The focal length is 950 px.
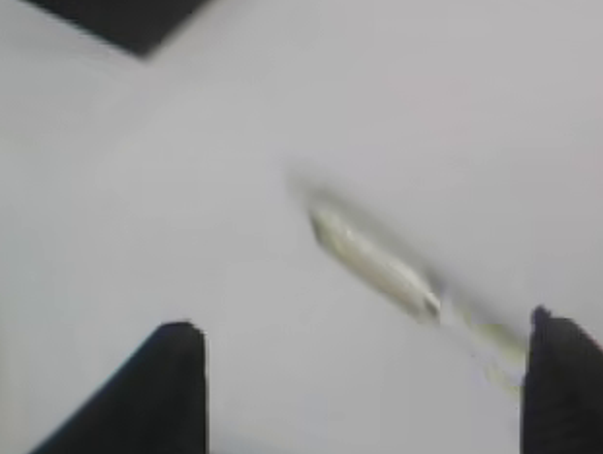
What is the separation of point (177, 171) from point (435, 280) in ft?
0.292

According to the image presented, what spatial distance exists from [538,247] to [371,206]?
51 millimetres

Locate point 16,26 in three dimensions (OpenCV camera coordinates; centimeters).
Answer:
(-9.5, -6.7, 32.1)

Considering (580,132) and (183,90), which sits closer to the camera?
(580,132)

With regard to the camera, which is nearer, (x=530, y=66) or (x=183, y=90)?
(x=530, y=66)

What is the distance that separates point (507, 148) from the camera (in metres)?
0.279

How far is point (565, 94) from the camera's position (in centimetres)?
27.5

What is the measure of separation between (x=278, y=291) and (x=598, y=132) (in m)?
0.108

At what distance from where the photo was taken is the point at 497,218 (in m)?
0.280

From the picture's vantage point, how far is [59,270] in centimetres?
31.6

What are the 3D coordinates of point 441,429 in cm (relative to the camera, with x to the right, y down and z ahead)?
(4.1, 5.9, 28.5)

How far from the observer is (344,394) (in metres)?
0.293

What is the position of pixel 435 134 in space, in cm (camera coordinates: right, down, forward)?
(4.0, -2.8, 28.5)

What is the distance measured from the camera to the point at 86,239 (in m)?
0.314

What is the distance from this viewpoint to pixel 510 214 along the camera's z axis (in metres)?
0.279

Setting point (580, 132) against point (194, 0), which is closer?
point (580, 132)

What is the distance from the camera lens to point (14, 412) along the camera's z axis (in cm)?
32.1

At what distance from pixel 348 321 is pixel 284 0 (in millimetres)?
102

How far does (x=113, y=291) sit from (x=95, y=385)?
0.098 feet

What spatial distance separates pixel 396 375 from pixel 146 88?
4.74 inches

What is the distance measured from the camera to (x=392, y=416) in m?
0.289
